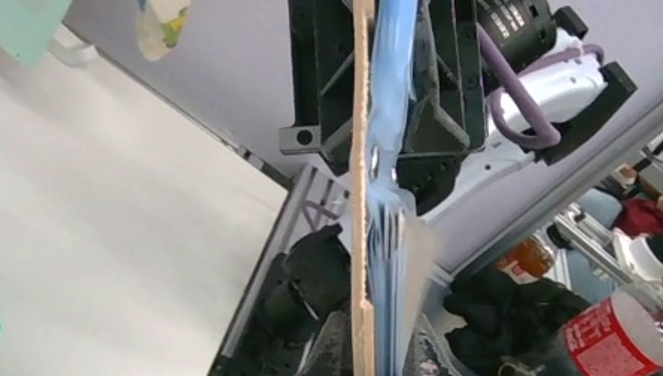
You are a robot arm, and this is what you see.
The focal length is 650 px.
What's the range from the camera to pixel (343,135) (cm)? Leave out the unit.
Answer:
23
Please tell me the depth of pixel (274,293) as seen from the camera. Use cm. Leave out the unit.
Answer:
68
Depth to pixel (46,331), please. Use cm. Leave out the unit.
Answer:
55
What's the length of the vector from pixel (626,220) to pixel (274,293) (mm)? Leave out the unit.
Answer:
1295
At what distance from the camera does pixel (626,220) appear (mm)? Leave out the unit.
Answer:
1658
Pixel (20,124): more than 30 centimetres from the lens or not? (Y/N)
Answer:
Y
